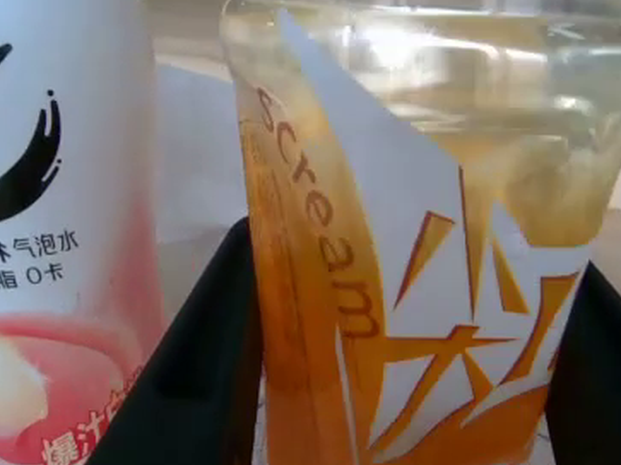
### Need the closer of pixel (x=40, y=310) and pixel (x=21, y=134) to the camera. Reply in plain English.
The nearer to the camera, of pixel (x=40, y=310) and pixel (x=21, y=134), is pixel (x=21, y=134).

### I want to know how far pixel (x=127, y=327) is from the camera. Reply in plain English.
Judging by eye, pixel (x=127, y=327) is 14.6 centimetres from the camera.

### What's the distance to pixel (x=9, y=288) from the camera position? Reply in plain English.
Pixel (x=9, y=288) is at a depth of 12.5 centimetres.

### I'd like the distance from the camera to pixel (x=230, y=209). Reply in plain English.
Judging by eye, pixel (x=230, y=209) is 26.5 centimetres from the camera.

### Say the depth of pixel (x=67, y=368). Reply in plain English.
The distance from the camera to pixel (x=67, y=368) is 13.9 centimetres.

